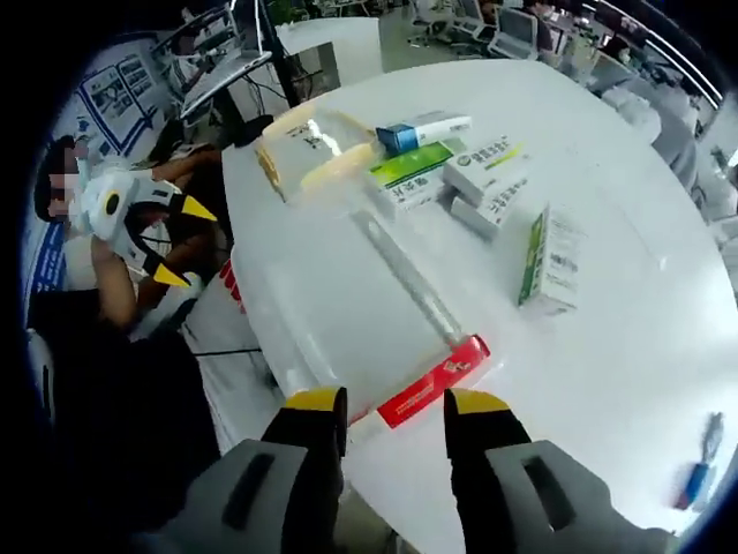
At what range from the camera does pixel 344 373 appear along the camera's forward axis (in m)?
0.23

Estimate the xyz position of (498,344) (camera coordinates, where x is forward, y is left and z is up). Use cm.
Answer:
(23.5, -11.1, -6.6)

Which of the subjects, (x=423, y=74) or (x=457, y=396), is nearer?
(x=457, y=396)

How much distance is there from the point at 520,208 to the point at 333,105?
415 mm

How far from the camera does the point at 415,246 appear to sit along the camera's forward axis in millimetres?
277

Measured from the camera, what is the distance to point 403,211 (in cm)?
28.5

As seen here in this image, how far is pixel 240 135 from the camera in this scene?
1.237 feet

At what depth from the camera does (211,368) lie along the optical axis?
1.060 ft

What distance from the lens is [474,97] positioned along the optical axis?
0.40 metres

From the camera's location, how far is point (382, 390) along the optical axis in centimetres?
22.6

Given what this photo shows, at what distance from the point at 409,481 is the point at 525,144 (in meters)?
0.52

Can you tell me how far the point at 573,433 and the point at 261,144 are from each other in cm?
65.6

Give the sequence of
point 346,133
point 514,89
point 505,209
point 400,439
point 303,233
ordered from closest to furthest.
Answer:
1. point 400,439
2. point 505,209
3. point 303,233
4. point 346,133
5. point 514,89

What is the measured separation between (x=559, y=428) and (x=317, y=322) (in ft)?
1.00

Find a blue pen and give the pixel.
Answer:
[698,480]

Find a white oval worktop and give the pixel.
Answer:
[646,346]

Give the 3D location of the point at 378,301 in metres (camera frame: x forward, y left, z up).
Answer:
(0.257, 0.015, -0.021)

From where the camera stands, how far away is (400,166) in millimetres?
289

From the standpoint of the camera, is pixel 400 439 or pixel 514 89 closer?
pixel 400 439

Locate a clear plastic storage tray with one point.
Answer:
(346, 312)
